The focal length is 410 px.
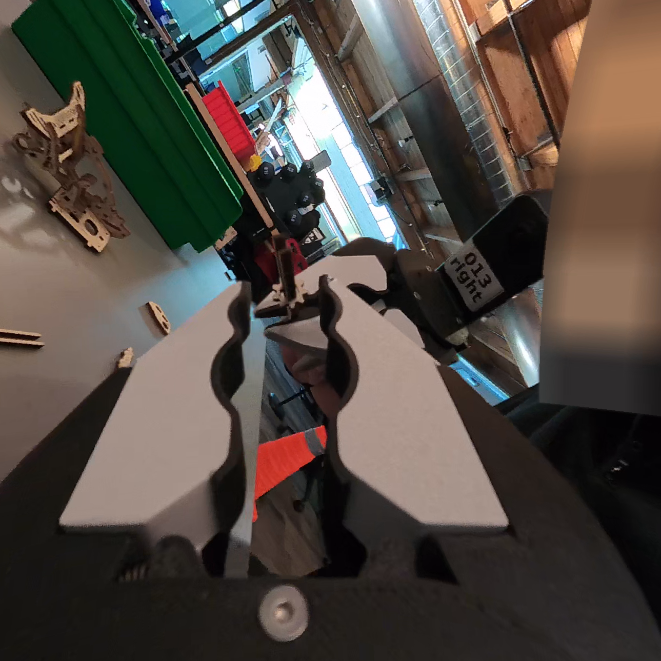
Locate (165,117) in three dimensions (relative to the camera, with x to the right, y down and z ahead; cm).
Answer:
(-17.8, -22.8, 41.9)

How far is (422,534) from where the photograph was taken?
0.064m

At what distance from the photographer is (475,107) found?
370.7 centimetres

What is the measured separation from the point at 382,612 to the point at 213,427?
0.042 m

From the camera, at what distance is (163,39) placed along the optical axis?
136.81 inches

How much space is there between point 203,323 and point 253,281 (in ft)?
8.530

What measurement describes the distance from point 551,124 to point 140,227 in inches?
147.56

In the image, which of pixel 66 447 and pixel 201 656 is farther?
pixel 66 447

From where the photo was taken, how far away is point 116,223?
1.019 ft

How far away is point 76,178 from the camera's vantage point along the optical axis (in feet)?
0.929

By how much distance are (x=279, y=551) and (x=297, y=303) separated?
7.166 ft

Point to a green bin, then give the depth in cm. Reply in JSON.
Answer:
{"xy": [124, 100], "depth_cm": 40.8}

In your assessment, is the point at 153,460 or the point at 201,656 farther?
the point at 153,460

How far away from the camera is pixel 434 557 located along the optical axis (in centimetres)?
6.3

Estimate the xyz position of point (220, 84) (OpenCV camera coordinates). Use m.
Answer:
(-0.445, -0.971, 1.572)

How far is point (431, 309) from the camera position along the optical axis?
26.1 centimetres

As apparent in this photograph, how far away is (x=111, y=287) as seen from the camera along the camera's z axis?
0.297 metres
